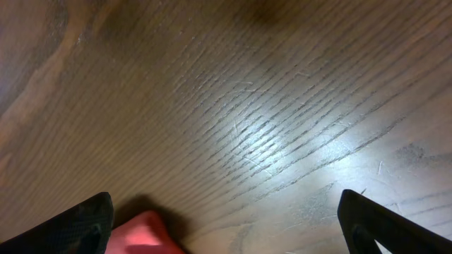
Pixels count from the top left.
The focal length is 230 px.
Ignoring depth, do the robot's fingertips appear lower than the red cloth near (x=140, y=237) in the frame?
no
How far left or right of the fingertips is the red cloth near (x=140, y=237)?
3.0 inches left
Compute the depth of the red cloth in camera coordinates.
~8.0 inches
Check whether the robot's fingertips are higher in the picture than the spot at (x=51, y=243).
yes
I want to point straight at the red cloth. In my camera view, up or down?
down
